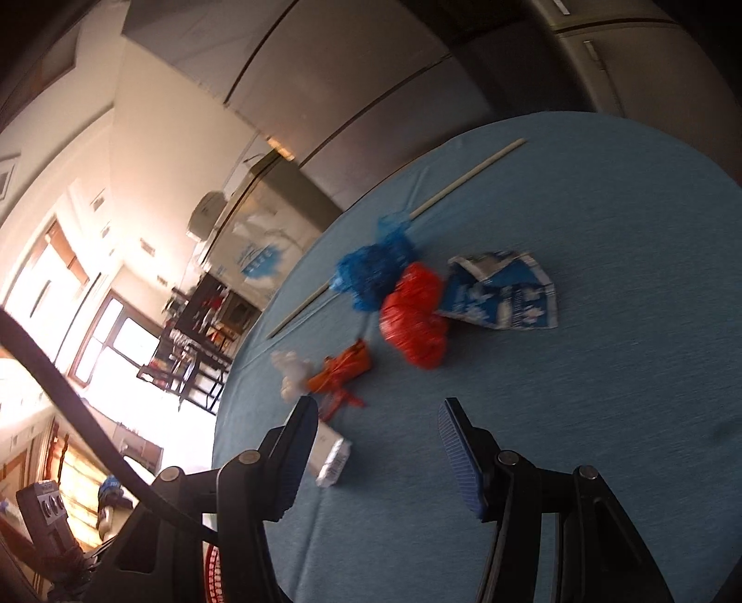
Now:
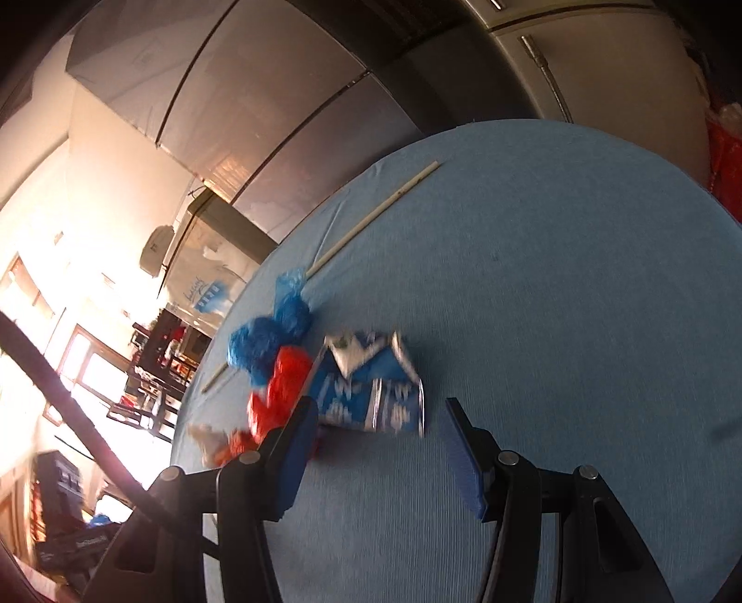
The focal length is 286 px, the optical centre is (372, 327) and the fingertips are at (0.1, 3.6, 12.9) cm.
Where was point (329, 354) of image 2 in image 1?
[460, 269]
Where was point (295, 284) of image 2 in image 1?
[400, 224]
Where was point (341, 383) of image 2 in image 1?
[475, 290]
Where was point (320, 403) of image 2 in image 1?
[459, 305]
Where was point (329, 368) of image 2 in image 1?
[460, 280]
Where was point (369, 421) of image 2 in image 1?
[502, 320]
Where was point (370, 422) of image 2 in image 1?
[502, 321]
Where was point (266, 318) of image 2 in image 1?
[379, 246]
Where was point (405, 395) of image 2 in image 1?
[538, 297]
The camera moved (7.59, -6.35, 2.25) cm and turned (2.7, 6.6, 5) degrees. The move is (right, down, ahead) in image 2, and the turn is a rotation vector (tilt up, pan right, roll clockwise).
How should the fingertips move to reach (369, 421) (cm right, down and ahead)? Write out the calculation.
Same point in image 1: (502, 320)
Lens distortion: too large to triangulate
Depth ≈ 17.2 cm
Right of the camera ≈ -0.2 cm
Down from the camera ≈ 5.9 cm
Offset = (right, down, depth) - fingertips = (-0.2, 5.9, 17.2) - (0.1, 3.6, 12.9) = (-0.3, 2.3, 4.3) cm
Would closing now pinch that exact spot? no
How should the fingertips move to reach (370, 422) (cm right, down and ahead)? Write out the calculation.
Same point in image 1: (502, 321)
Lens distortion: too large to triangulate
Depth ≈ 17.2 cm
Right of the camera ≈ -0.1 cm
Down from the camera ≈ 6.0 cm
Offset = (right, down, depth) - fingertips = (-0.1, 6.0, 17.2) - (0.1, 3.6, 12.9) = (-0.2, 2.4, 4.3) cm
Would closing now pinch that exact spot? no
